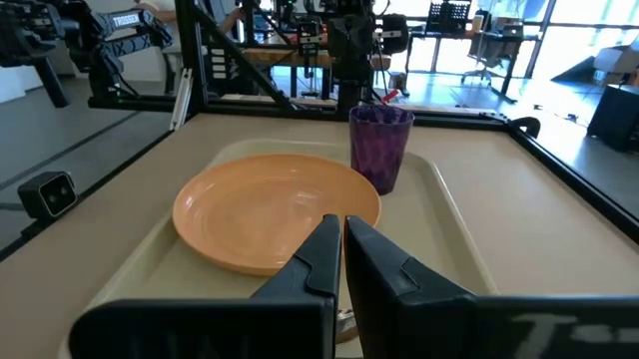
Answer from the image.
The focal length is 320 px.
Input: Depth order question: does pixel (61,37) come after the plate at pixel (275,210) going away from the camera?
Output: Yes.
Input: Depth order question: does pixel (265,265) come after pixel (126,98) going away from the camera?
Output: No.
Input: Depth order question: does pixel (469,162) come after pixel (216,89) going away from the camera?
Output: No.
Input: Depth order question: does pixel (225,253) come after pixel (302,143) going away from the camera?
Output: No.
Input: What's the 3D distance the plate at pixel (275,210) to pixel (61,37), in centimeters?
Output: They're about 56.8 cm apart.
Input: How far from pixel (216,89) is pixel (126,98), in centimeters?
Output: About 22.0 cm, straight-line.
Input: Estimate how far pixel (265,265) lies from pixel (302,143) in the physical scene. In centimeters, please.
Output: roughly 34.3 cm
